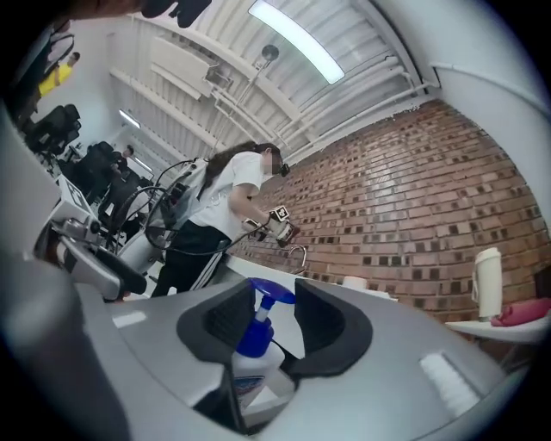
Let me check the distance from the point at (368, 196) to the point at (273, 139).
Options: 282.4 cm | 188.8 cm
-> 188.8 cm
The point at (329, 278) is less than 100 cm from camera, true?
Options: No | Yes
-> Yes
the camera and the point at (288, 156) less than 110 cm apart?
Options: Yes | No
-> No
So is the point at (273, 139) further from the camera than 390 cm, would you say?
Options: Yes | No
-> No
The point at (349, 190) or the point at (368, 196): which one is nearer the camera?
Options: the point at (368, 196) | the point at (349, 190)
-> the point at (368, 196)
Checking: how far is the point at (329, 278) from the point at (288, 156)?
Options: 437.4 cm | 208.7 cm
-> 208.7 cm
